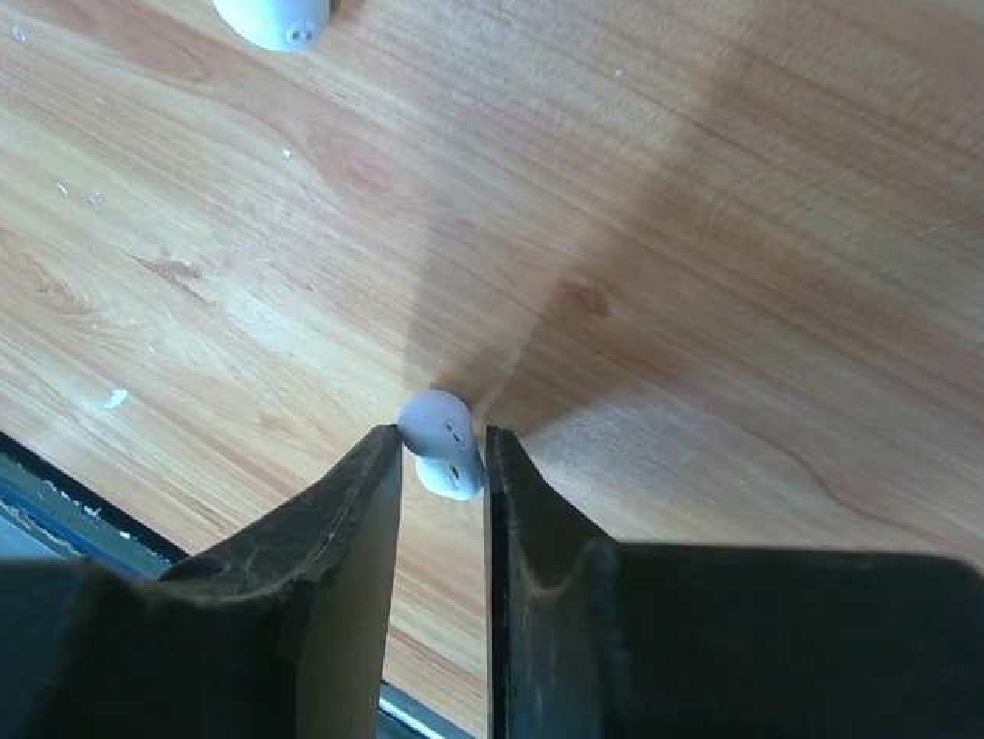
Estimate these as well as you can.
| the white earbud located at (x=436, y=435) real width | 1.4 cm |
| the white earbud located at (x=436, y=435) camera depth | 14.9 cm |
